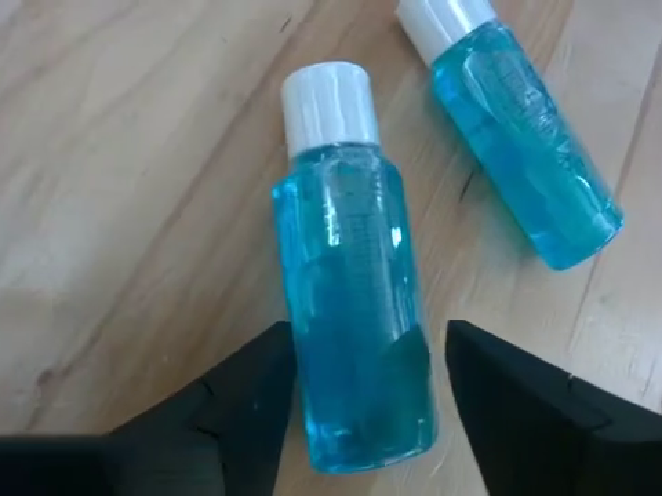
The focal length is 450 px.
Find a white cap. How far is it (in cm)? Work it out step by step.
Position in the image: (324, 94)
Opposite edges: (285, 113), (371, 100)
Apparent span = sqrt((371 - 285)**2 + (113 - 100)**2) = 87 px
Actual span ~ 2.0 cm
Distance = focal length * actual span / apparent span = 450 * 2.0 / 87 = 10.3 cm
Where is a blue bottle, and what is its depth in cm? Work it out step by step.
Position in the image: (339, 207)
Opposite edges: (319, 65), (378, 466)
Apparent span = sqrt((378 - 319)**2 + (466 - 65)**2) = 405 px
Actual span ~ 8.7 cm
Distance = focal length * actual span / apparent span = 450 * 8.7 / 405 = 9.7 cm
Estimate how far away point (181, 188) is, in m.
0.100
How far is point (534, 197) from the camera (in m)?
0.119
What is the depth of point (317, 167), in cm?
9.7
